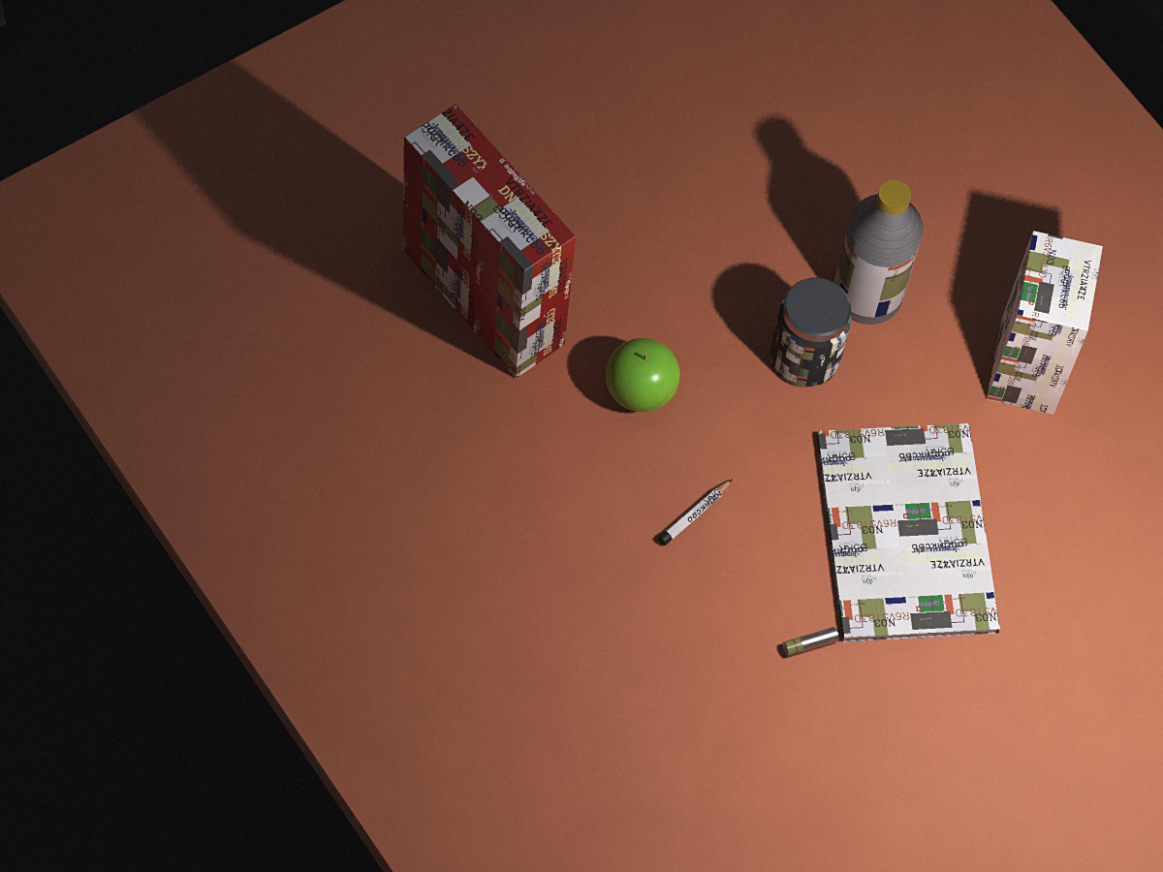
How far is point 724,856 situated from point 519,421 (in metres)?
0.467

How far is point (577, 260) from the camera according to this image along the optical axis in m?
3.161

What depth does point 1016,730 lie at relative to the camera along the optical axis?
2966mm

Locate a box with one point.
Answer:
[1045,322]

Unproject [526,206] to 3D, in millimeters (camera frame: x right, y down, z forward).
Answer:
(-50, -207, 2942)

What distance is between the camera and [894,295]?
3.103 m

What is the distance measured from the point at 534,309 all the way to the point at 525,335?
43 millimetres

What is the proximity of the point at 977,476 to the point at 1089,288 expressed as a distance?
220mm

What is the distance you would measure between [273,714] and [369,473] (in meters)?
0.720

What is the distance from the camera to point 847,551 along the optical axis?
9.923ft

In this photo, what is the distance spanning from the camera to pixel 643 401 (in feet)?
9.999

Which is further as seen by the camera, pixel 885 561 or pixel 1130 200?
pixel 1130 200

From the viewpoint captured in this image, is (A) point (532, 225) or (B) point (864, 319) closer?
(A) point (532, 225)

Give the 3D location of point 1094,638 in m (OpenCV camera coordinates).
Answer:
(0.475, 0.187, 3.011)

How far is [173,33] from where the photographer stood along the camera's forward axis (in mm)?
4092

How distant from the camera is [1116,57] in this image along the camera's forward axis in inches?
163.50

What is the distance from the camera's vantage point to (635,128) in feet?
10.601

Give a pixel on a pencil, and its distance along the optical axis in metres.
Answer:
(693, 513), 3.035 metres

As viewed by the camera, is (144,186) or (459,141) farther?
(144,186)
